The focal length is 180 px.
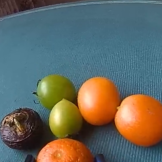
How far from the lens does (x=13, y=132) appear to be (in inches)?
5.43

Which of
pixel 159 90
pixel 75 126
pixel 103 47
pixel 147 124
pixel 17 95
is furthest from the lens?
pixel 103 47

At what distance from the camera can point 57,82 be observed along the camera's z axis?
161 millimetres

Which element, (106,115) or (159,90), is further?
(159,90)

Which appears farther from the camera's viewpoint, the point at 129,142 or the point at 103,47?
the point at 103,47

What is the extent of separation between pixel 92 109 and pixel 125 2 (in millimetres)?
358

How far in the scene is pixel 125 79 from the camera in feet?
0.64

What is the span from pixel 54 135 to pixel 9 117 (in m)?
0.04

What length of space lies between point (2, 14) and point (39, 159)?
78.3 centimetres

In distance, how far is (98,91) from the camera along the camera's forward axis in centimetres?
14.1

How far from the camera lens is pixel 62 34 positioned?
304 mm

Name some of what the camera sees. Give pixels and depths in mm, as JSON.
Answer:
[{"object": "dark wrinkled fruit", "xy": [21, 128], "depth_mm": 138}]

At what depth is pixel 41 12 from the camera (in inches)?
17.27

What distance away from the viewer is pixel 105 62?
0.22 metres

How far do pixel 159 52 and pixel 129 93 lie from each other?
3.48 inches

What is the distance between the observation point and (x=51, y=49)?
0.27 meters

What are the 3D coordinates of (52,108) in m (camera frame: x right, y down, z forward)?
(-0.024, 0.023, 0.151)

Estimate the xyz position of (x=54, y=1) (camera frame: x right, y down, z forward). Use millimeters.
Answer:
(-195, -653, 1385)
